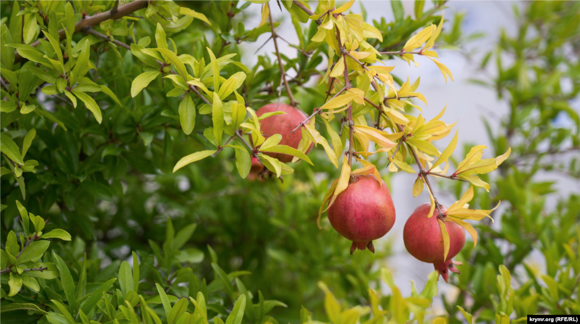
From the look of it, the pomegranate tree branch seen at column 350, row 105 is 52 centimeters from the camera.
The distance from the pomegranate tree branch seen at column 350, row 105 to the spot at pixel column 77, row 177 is 40 centimeters.
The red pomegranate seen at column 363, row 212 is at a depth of 50 centimeters.
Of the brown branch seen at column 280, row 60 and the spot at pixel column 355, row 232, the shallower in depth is the spot at pixel column 355, row 232.
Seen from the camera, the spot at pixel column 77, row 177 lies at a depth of 65 centimeters.
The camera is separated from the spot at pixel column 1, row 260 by 52 centimeters.
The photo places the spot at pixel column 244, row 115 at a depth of 50 centimeters.
